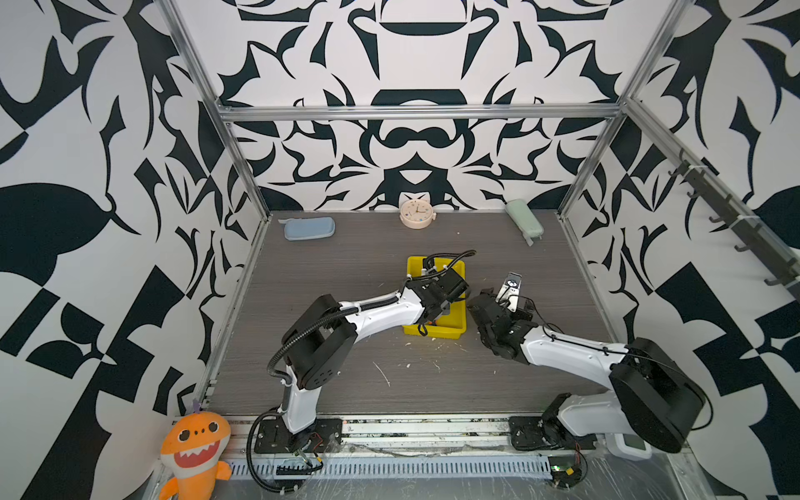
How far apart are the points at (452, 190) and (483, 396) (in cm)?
72.3
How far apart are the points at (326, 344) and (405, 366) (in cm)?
44.6
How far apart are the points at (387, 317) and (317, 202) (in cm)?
81.8
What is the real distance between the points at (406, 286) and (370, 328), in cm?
13.2
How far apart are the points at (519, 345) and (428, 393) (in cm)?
32.4
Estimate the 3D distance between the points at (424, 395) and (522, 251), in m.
0.615
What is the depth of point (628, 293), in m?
0.937
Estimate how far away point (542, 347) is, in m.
0.581
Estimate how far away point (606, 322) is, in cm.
98.6
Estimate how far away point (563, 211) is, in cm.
125.4
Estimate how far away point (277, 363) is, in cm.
43.3
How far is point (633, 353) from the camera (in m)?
0.477
